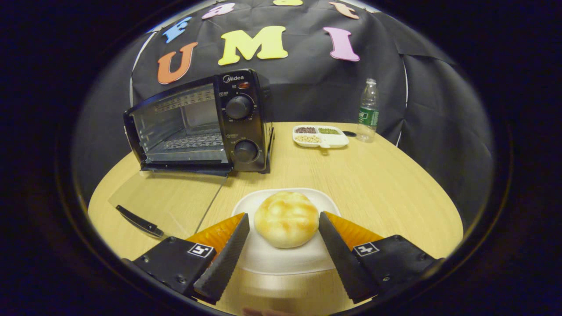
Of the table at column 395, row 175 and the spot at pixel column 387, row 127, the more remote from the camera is the spot at pixel column 387, row 127.
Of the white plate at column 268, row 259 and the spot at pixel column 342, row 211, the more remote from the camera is the spot at pixel column 342, row 211.
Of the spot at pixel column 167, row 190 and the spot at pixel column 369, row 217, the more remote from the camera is the spot at pixel column 167, row 190.
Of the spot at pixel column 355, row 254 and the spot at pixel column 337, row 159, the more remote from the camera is the spot at pixel column 337, row 159.
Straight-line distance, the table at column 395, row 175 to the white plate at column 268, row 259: 30.1 centimeters.
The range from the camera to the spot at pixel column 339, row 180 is 24.0 centimeters.
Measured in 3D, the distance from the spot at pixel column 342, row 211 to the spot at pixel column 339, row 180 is 7.7 centimeters.
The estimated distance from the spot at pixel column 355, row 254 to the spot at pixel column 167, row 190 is 32.9 centimeters.
